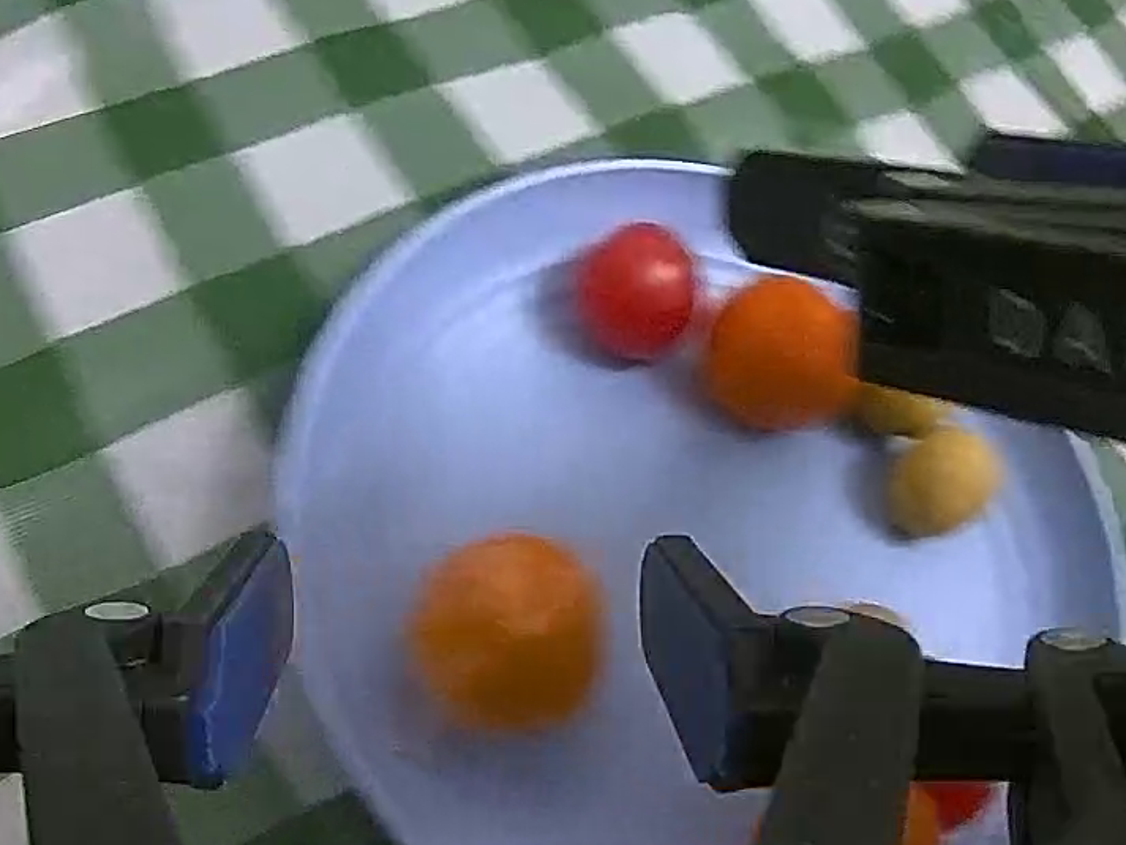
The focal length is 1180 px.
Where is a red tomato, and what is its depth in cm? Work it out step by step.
Pixel: (632, 281)
Edges: (635, 223), (635, 360)
Apparent span = 360 - 223 = 137 px
True span ~ 3.2 cm
Distance from the camera = focal length * true span / apparent span = 1180 * 3.2 / 137 = 27.6 cm
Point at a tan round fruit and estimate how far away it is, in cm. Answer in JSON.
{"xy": [948, 474], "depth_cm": 25.7}
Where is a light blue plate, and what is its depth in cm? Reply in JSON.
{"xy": [447, 417], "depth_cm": 25.6}
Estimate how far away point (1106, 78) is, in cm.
40.8
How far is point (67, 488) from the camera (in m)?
0.234
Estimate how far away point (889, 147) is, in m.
0.354
